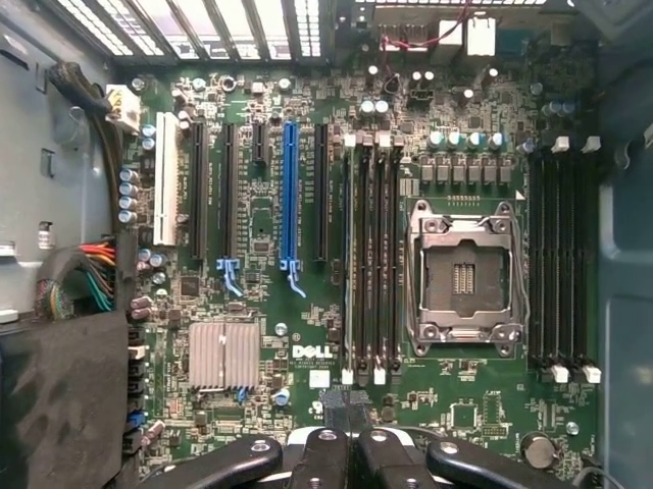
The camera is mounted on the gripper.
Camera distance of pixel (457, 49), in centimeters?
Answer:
25.1 cm
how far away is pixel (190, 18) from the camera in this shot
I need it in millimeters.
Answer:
222 mm
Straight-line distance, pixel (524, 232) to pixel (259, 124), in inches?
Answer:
7.5 in
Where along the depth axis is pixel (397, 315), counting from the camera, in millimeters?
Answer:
266 mm
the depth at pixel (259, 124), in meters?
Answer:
0.261 m
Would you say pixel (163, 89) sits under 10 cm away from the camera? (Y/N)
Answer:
N
